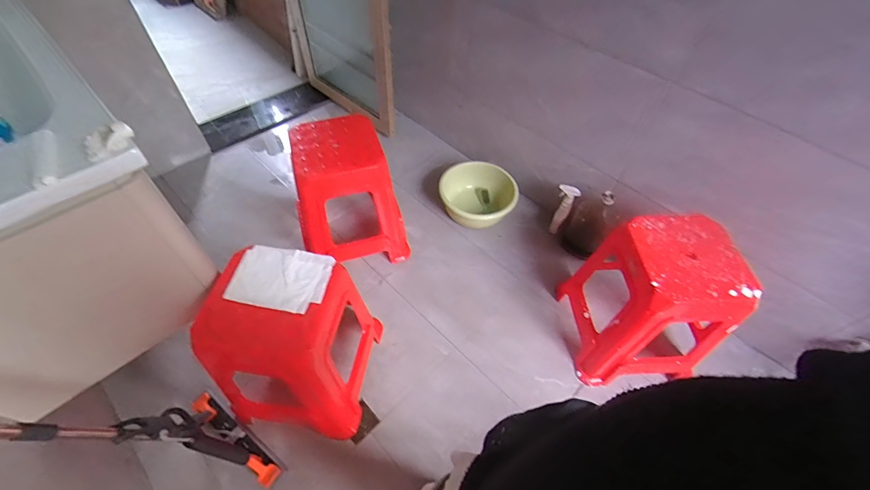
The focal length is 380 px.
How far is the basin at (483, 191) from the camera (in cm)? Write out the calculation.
Edges: (438, 193), (519, 193)
Physical span ≈ 35.4 cm
Span in pixels = 519 − 438 = 81 px
Depth = focal length × physical span ÷ span in pixels = 380 × 35.4 ÷ 81 = 166.1 cm
